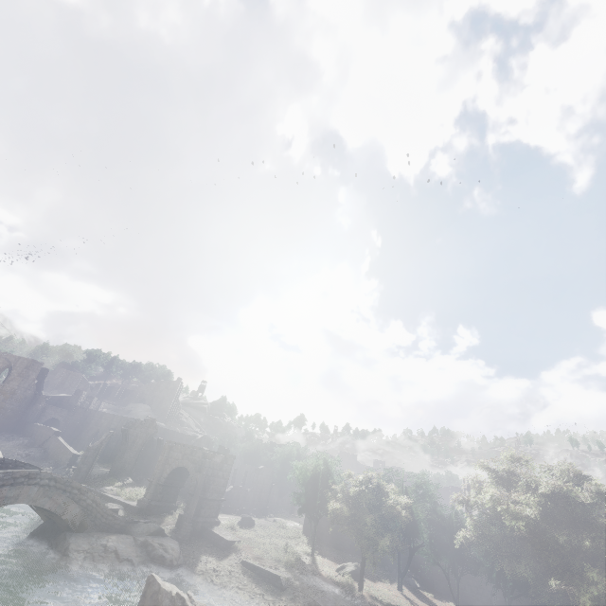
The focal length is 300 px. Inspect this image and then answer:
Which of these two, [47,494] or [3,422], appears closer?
[47,494]

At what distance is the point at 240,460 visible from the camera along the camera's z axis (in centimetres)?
6981

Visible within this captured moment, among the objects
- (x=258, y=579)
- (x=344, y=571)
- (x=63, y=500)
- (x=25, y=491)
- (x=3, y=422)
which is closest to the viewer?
(x=25, y=491)

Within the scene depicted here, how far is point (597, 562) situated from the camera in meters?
17.7

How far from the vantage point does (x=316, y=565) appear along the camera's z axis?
85.5 ft

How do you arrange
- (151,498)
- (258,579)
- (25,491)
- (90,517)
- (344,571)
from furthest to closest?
1. (151,498)
2. (344,571)
3. (258,579)
4. (90,517)
5. (25,491)

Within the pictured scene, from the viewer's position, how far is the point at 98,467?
4131 cm

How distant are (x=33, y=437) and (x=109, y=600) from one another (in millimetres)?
36271

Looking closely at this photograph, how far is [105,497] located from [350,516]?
2443cm

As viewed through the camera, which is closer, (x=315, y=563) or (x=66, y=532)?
(x=66, y=532)

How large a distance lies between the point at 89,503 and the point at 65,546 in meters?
2.30

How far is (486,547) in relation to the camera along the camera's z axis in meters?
23.2

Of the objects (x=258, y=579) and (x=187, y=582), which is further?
(x=258, y=579)

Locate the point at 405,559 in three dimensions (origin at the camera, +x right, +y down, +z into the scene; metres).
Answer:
(12.49, 31.14, 36.84)

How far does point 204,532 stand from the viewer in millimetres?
25750

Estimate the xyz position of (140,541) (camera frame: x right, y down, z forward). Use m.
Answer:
(-11.23, 16.47, 20.95)

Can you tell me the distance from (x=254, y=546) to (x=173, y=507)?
378 inches

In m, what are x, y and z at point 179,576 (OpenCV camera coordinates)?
(-8.40, 18.57, 20.59)

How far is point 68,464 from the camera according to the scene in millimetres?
36188

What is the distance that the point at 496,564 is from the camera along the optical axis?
22.8 m

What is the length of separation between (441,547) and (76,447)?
2148 inches

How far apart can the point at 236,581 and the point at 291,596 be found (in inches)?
153

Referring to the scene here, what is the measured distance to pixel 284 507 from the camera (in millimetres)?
57844
